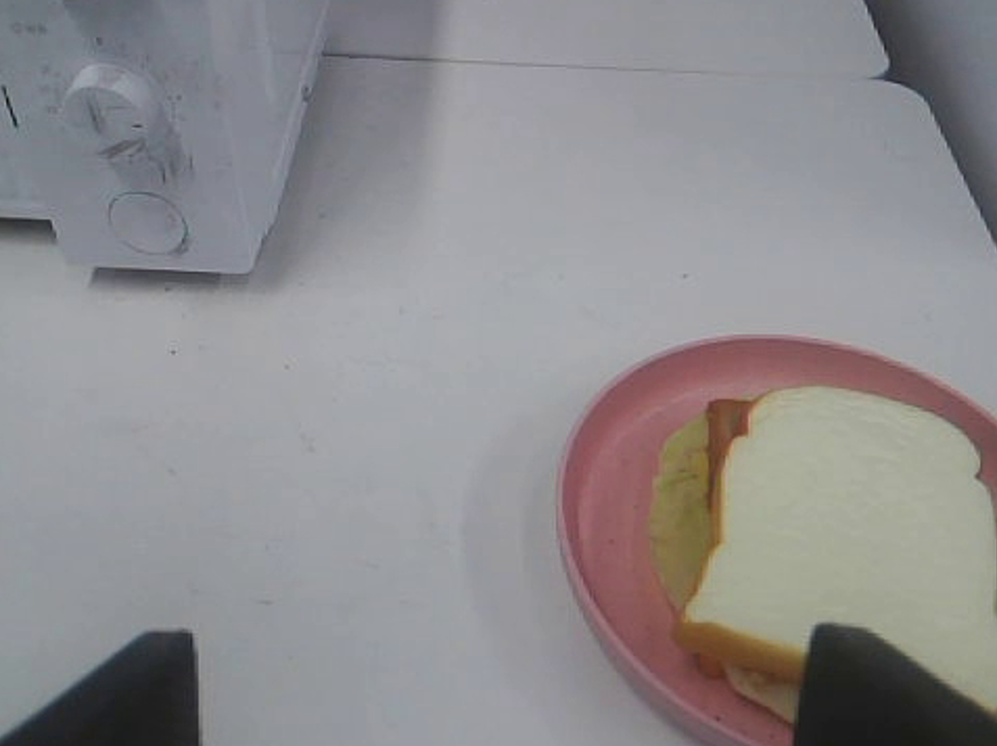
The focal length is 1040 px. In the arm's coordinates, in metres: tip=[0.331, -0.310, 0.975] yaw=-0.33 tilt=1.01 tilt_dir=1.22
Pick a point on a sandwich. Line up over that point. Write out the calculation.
Sandwich: at (849, 542)
Where the gripper would land: below the image
Gap right in the image ≈ 0.142 m
Gap up in the image ≈ 0.150 m
Image right, in the arm's axes = (cos(yaw), sin(yaw)) = (cos(-0.33), sin(-0.33)) = (0.946, -0.324)
Image up, in the arm's axes = (-sin(yaw), cos(yaw)) = (0.324, 0.946)
Move = gap right × image right + gap up × image up = 0.142 × (0.946, -0.324) + 0.150 × (0.324, 0.946) = (0.183, 0.096) m
New position = tip + move = (0.331, -0.310) + (0.183, 0.096) = (0.514, -0.214) m
Distance to move = √(0.183² + 0.096²) = 0.207 m
Lined up before the move (within 0.02 m)? 0.207 ≥ 0.02, so no
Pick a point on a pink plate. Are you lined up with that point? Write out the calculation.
Pink plate: at (609, 441)
Where the gripper would land: below the image
Gap right in the image ≈ 0.064 m
Gap up in the image ≈ 0.223 m
Image right, in the arm's axes = (cos(yaw), sin(yaw)) = (cos(-0.33), sin(-0.33)) = (0.946, -0.324)
Image up, in the arm's axes = (-sin(yaw), cos(yaw)) = (0.324, 0.946)
Move = gap right × image right + gap up × image up = 0.064 × (0.946, -0.324) + 0.223 × (0.324, 0.946) = (0.133, 0.190) m
New position = tip + move = (0.331, -0.310) + (0.133, 0.190) = (0.464, -0.120) m
Distance to move = √(0.133² + 0.190²) = 0.232 m
Lined up (within 0.02 m)? 0.232 ≥ 0.02, so no
